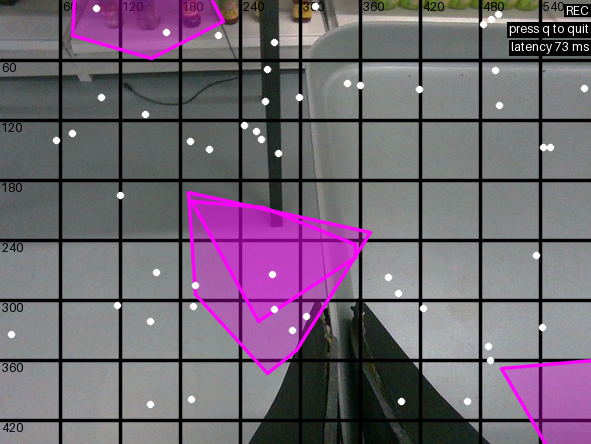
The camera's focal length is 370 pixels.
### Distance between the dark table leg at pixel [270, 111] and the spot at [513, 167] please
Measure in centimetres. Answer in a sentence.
Between the dark table leg at pixel [270, 111] and the spot at [513, 167], the distance is 79.6 centimeters.

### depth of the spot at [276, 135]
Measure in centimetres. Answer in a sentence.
The depth of the spot at [276, 135] is 92.4 centimeters.

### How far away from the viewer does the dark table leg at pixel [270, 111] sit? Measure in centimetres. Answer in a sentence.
In camera coordinates, the dark table leg at pixel [270, 111] has a depth of 88.1 centimeters.

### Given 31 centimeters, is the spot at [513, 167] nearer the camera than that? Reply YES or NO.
YES

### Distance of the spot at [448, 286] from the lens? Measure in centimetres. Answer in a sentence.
The depth of the spot at [448, 286] is 11.3 centimeters.

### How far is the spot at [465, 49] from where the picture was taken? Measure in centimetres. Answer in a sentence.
The spot at [465, 49] appears at a camera distance of 16.5 centimeters.

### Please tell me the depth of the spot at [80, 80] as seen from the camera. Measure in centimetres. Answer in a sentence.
The photo places the spot at [80, 80] at a depth of 141.9 centimeters.

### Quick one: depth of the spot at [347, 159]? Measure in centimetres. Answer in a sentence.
The camera sees the spot at [347, 159] at a depth of 14.3 centimeters.

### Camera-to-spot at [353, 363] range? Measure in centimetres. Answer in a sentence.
The camera is separated from the spot at [353, 363] by 8.6 centimeters.

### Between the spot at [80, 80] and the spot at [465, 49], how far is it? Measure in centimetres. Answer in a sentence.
The distance of the spot at [465, 49] from the spot at [80, 80] is about 163.2 centimeters.

